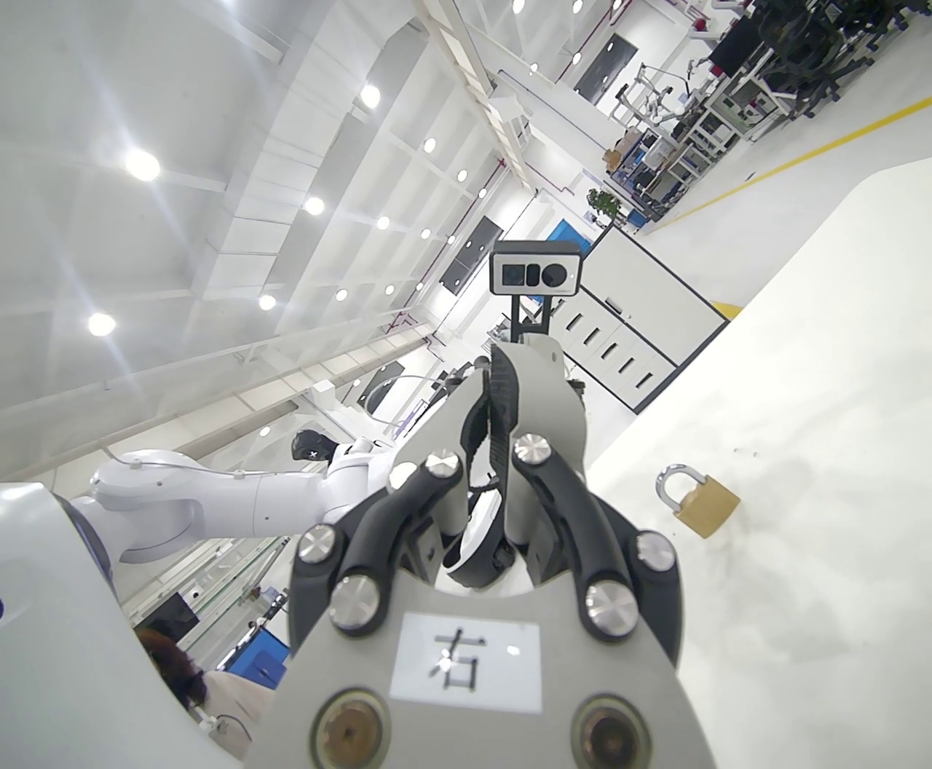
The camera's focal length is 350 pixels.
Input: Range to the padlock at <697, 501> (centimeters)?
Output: 28 cm.
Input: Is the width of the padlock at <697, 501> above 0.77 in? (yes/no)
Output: Yes.
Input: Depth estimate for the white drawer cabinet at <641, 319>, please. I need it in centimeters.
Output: 199 cm.
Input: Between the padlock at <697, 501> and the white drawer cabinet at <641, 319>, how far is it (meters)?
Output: 1.91 m.
